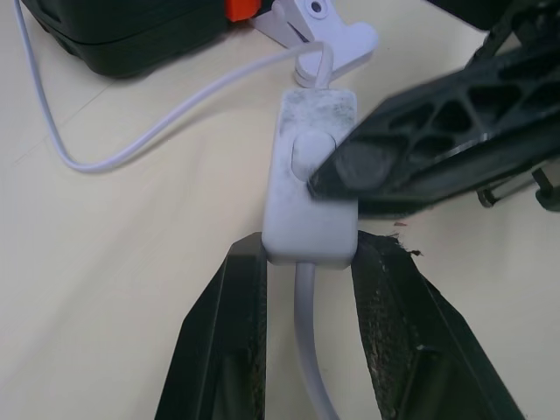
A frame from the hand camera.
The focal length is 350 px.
The depth of the spot at pixel (264,290) is 7.8 cm.
Out of the small white switch at (304,217) and the spot at pixel (168,214), closest to the camera is the small white switch at (304,217).
The scene depth at the spot at pixel (183,192) is 20.5 cm.
Between the small white switch at (304,217) and the spot at pixel (152,43), the distance is 18.9 cm.
The distance from the camera to the spot at pixel (284,100) is 9.7 cm.
The spot at pixel (183,192) and the spot at pixel (168,214) are 1.6 cm apart.
